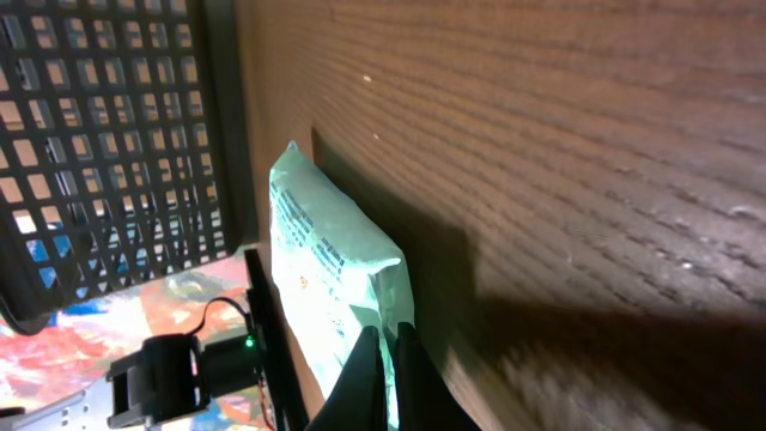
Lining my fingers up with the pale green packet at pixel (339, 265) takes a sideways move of 1.1 cm to the left.
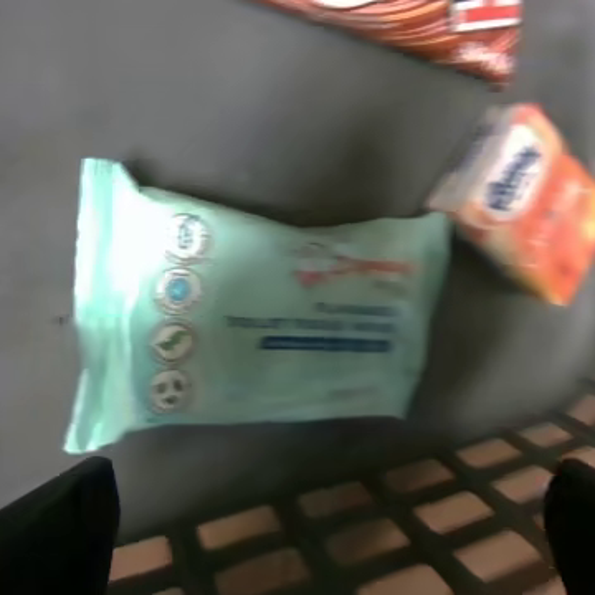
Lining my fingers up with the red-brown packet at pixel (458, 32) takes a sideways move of 4.8 cm to the right.
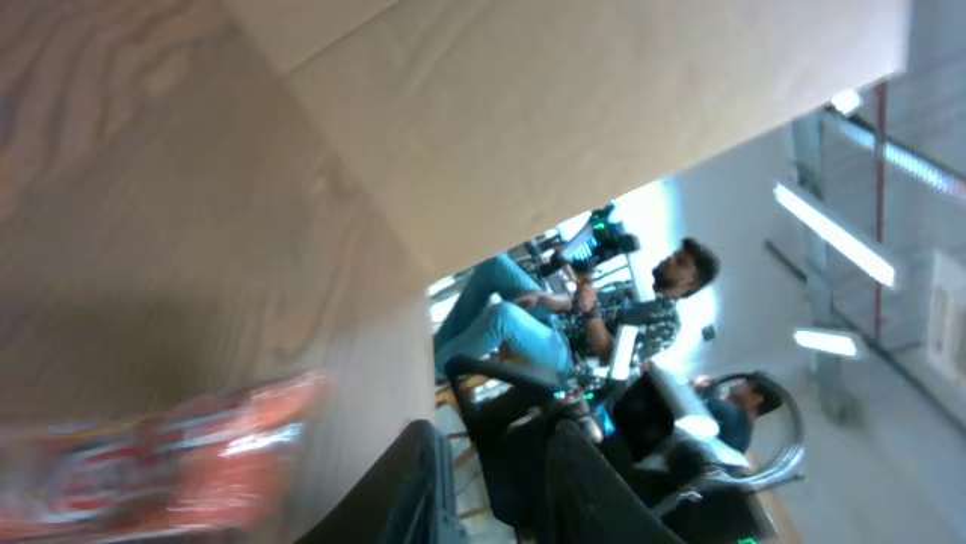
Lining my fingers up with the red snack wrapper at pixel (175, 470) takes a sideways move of 16.7 cm to the left.
